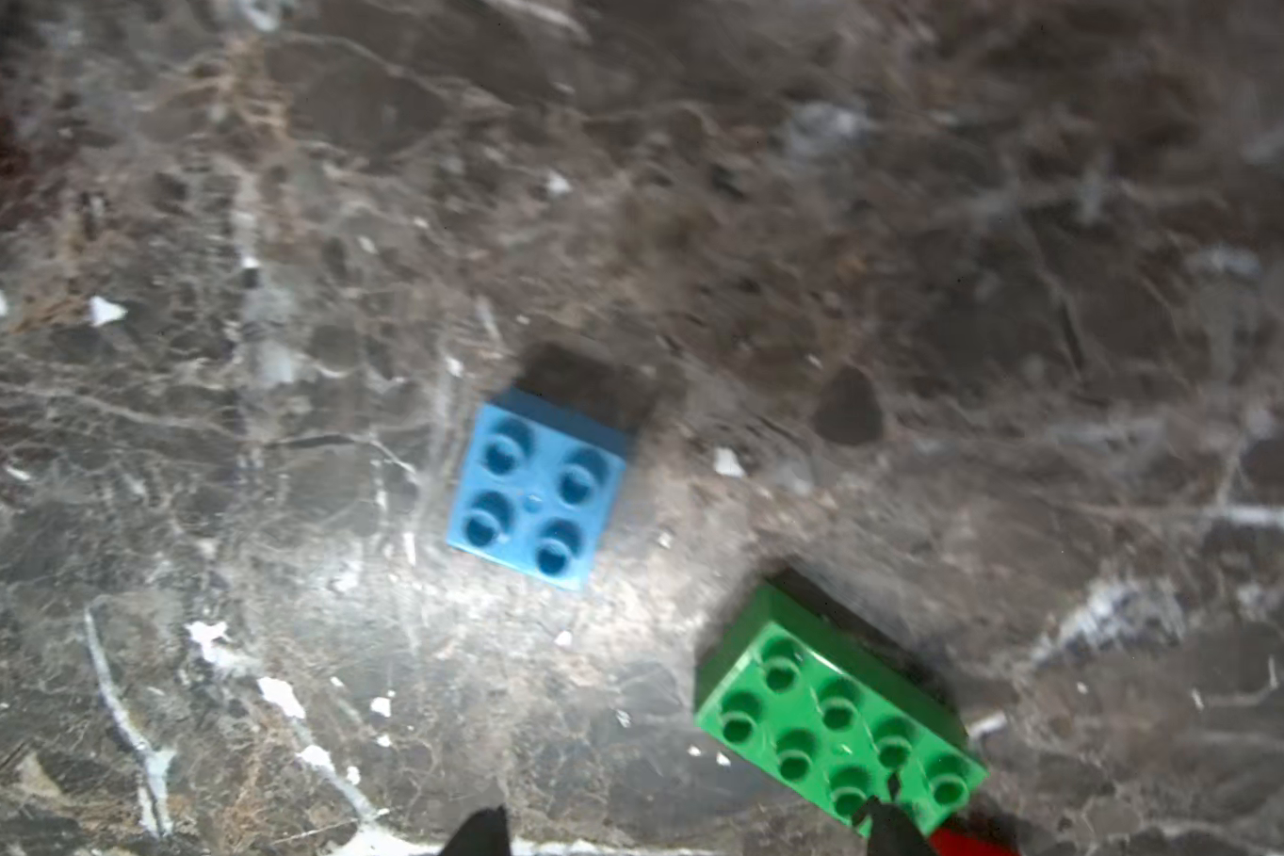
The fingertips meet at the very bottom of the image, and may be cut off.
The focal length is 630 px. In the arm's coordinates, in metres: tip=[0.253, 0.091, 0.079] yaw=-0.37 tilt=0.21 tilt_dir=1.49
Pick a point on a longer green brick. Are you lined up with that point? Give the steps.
Longer green brick: pixel (839, 730)
Spot straight below the gripper: (697, 613)
Gap right in the image ≈ 0.033 m
Gap up in the image ≈ -0.016 m
Image right, in the arm's axes = (cos(yaw), sin(yaw)) = (cos(-0.37), sin(-0.37)) = (0.932, -0.362)
Image up, in the arm's axes = (-sin(yaw), cos(yaw)) = (0.362, 0.932)
Move = gap right × image right + gap up × image up = 0.033 × (0.932, -0.362) + (-0.016) × (0.362, 0.932) = (0.025, -0.027) m
Target = tip + move = (0.253, 0.091) + (0.025, -0.027) = (0.278, 0.064) m
Distance to move = √(0.025² + (-0.027)²) = 0.037 m
Lined up (within 0.02 m)? 0.037 ≥ 0.02, so no
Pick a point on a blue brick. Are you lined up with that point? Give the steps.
Blue brick: pixel (538, 488)
Spot straight below the gripper: (697, 613)
Gap right in the image ≈ -0.033 m
Gap up in the image ≈ 0.036 m
Image right, in the arm's axes = (cos(yaw), sin(yaw)) = (cos(-0.37), sin(-0.37)) = (0.932, -0.362)
Image up, in the arm's axes = (-sin(yaw), cos(yaw)) = (0.362, 0.932)
Move = gap right × image right + gap up × image up = -0.033 × (0.932, -0.362) + 0.036 × (0.362, 0.932) = (-0.018, 0.045) m
Target = tip + move = (0.253, 0.091) + (-0.018, 0.045) = (0.235, 0.136) m
Distance to move = √((-0.018)² + 0.045²) = 0.048 m
Lined up (within 0.02 m)? 0.048 ≥ 0.02, so no
